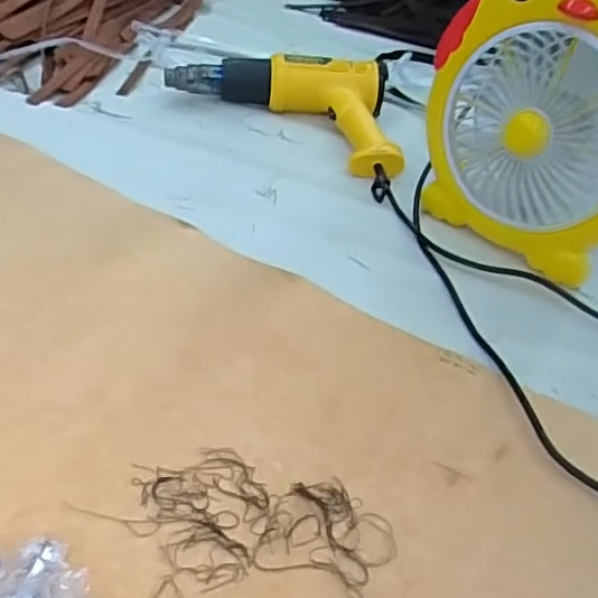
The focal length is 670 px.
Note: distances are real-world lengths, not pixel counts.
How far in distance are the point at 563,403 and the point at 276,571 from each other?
0.27 meters

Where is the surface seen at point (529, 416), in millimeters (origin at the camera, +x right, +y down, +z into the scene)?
(178, 91, 517)

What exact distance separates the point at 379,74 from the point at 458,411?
50.8 centimetres

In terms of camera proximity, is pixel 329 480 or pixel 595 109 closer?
pixel 329 480

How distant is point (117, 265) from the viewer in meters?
0.60

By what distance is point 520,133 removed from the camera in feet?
1.98

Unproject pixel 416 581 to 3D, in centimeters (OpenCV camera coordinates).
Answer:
(7.3, 17.6, 40.9)

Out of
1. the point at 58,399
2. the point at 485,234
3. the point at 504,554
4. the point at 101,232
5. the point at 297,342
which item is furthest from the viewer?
the point at 485,234

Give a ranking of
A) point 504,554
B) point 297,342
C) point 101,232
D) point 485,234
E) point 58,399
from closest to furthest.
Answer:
point 504,554 → point 58,399 → point 297,342 → point 101,232 → point 485,234

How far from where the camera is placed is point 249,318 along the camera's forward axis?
0.58m

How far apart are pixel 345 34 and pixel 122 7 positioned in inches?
13.81

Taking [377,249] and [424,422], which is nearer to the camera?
[424,422]

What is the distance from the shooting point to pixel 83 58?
0.89 meters

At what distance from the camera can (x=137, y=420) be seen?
488mm

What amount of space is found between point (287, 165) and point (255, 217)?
4.74 inches

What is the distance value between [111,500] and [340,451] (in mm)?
162

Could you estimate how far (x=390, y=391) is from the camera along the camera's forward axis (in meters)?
0.53

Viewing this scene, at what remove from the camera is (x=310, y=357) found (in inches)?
21.74

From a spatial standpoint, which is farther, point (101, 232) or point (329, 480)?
point (101, 232)

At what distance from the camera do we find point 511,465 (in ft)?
1.58

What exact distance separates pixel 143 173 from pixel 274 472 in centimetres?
41.2

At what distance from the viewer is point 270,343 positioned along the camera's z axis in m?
0.56

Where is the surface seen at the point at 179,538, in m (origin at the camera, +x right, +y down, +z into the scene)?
(-0.075, 0.151, 0.416)
